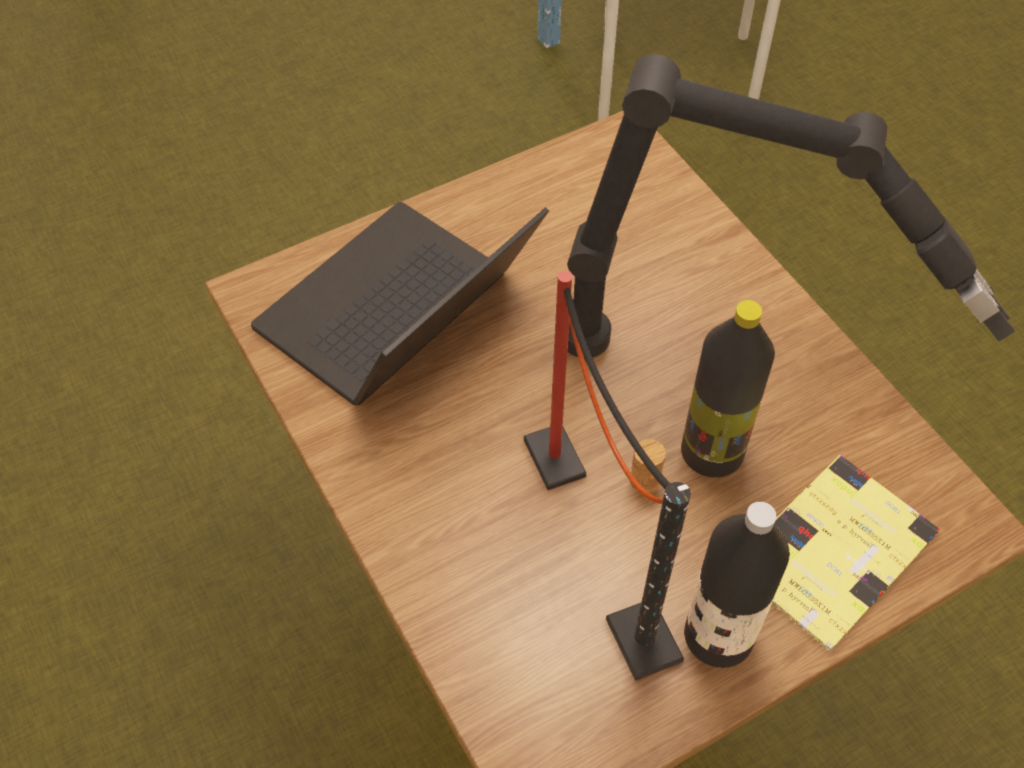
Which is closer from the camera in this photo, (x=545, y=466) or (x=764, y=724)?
(x=545, y=466)

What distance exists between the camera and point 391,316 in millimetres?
1782

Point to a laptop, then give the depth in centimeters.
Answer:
(382,299), 179.9 centimeters

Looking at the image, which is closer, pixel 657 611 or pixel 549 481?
pixel 657 611

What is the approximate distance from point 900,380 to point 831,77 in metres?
1.018

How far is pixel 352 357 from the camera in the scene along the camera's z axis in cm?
173.7

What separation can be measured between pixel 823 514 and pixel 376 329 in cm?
68.6

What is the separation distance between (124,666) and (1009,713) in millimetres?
1693

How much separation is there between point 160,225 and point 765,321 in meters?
1.751

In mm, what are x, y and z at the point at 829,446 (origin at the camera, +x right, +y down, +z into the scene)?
(441, 87, 1667)

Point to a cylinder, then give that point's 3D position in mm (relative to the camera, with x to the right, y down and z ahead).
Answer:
(641, 470), at (170, 114, 1579)

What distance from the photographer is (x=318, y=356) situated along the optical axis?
174.0 cm

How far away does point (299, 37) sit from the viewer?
11.124 feet

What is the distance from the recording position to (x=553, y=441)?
5.258 feet

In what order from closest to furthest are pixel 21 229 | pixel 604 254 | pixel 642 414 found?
pixel 604 254, pixel 642 414, pixel 21 229

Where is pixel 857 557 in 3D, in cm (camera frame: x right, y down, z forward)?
(44.9, 22.5, 155.9)

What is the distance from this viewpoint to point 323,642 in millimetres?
2350

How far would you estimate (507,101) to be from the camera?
3240 mm

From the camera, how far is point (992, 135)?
316.7 cm
